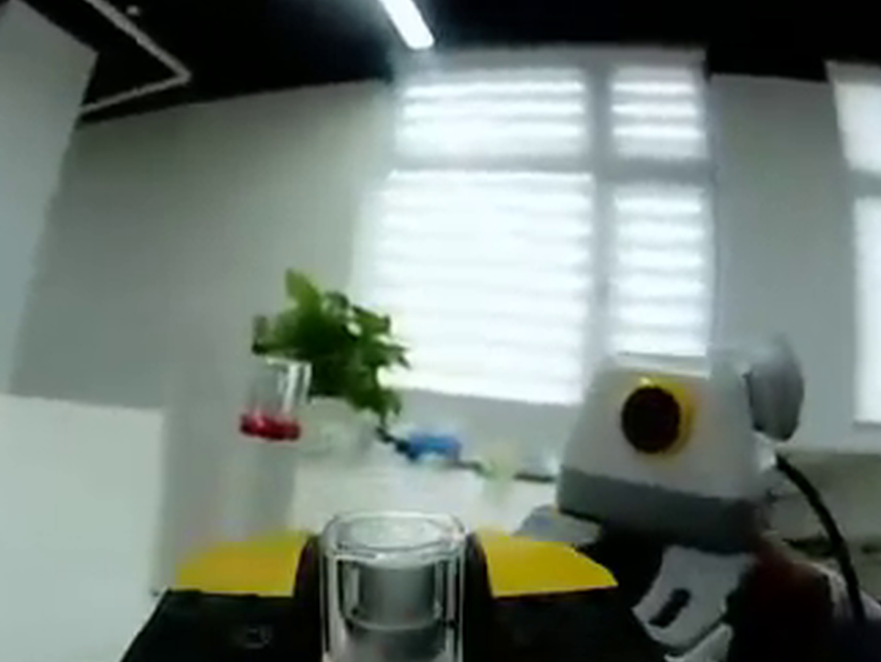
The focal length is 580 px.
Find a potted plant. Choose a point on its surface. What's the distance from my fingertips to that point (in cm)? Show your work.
Where the fingertips would meet: pixel (371, 493), depth ≈ 12.4 cm
Potted plant: pixel (329, 332), depth ≈ 113.0 cm
Forward = object depth - fingertip depth = 113.0 - 12.4 = 100.6 cm
Right of the fingertips ≈ -10.2 cm
Down from the fingertips ≈ 7.1 cm
Distance = √(forward² + right² + down²) = √(100.6² + (-10.2)² + 7.1²) = 101.4 cm
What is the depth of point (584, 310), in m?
2.407
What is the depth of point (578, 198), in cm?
254.8
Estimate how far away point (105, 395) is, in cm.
307.3
